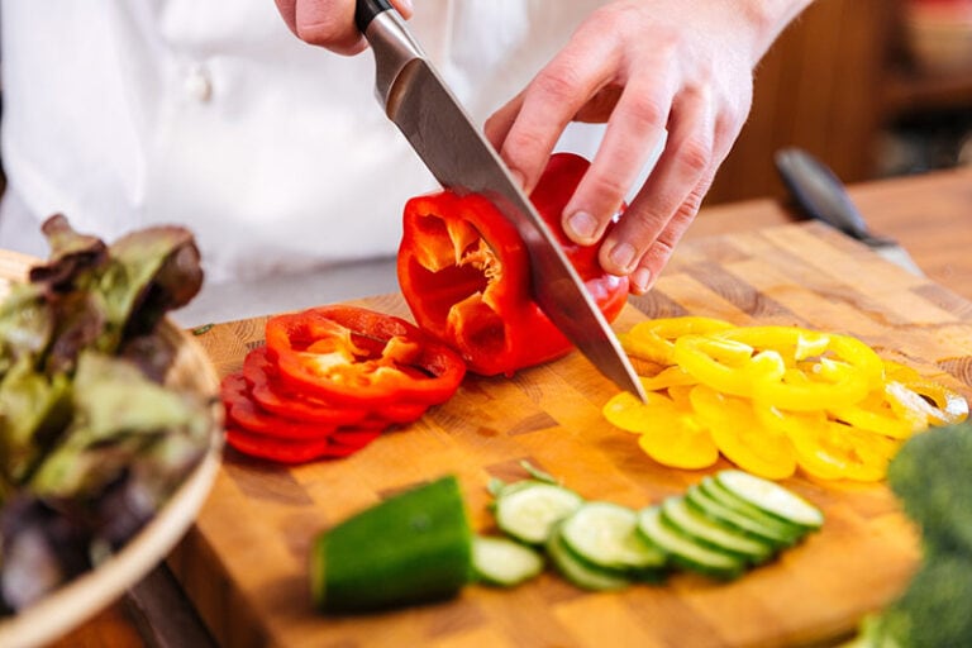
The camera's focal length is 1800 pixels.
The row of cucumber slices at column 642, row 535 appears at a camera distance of 71.9 cm.
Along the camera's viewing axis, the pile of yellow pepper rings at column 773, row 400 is 79.7 cm out.
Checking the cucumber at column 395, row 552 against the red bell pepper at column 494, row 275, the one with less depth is the cucumber.
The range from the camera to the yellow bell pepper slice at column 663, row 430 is 80.5 cm.
